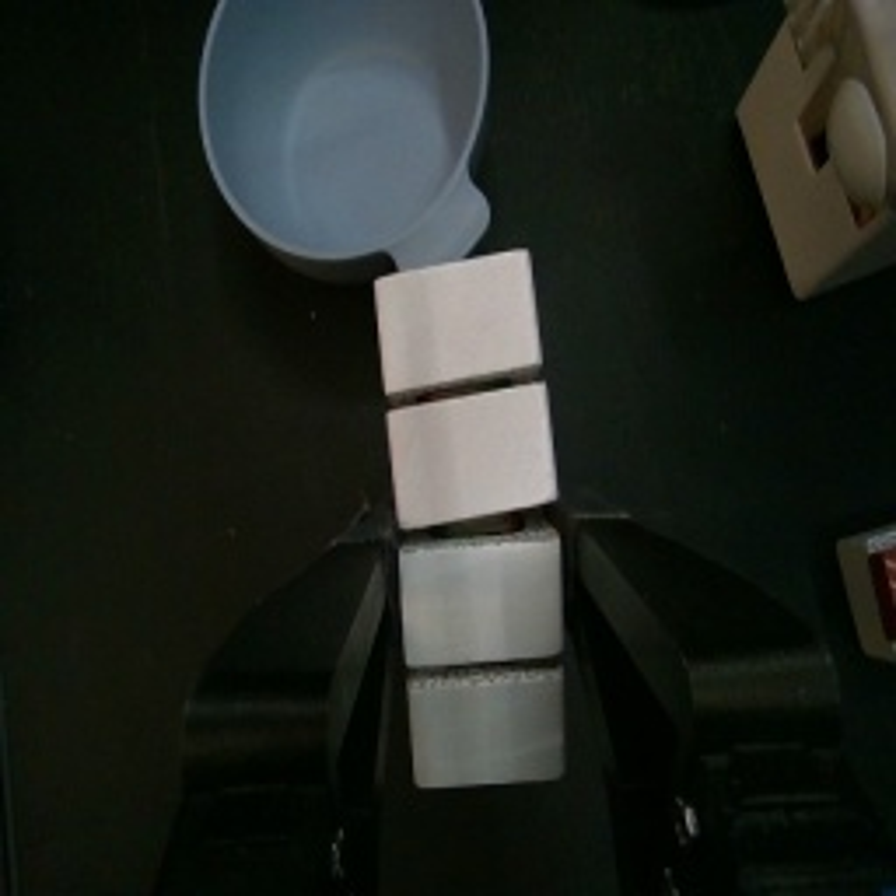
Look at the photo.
The span of the white sushi roll along its longest direction is 3.3 cm.
Relative to the camera, the white sushi roll sits at a depth of 11.3 cm.
